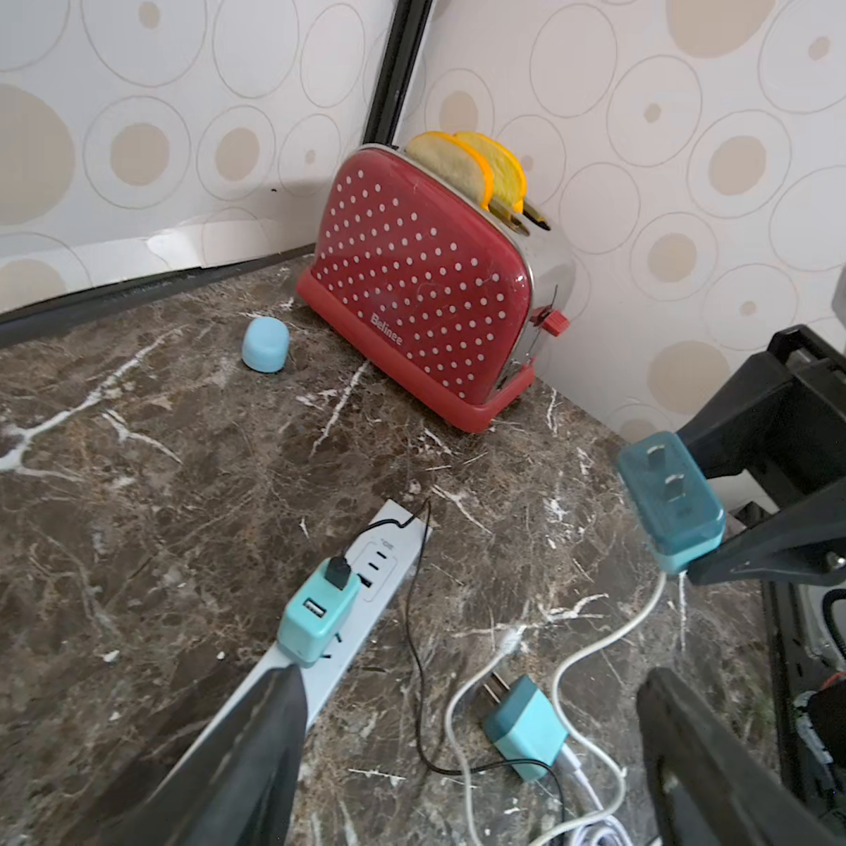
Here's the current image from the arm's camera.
How far must the arm move sideways so the gripper is aligned with the teal charger located at column 320, row 603, in inches?
I need to move sideways to line up with the teal charger located at column 320, row 603, and the move is 3.1 inches left.
The teal charger located at column 320, row 603: how far in front of the fingers, along the direction the hand points, in inches?
Depth-wise, along the approach, the teal charger located at column 320, row 603 lies in front of the fingers by 4.9 inches.
how far the white power strip from gripper fingers
(Unit: inches)
From the end effector fingertips to the white power strip it is 10.3 inches.
